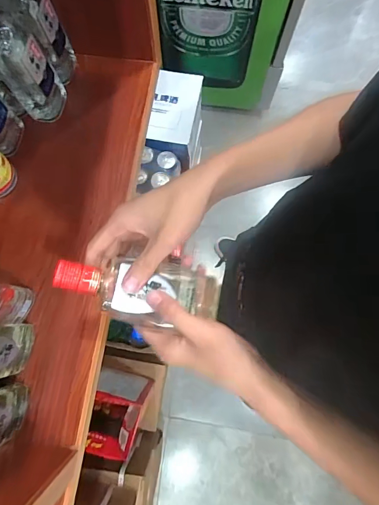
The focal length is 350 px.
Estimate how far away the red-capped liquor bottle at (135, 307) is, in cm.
34.3
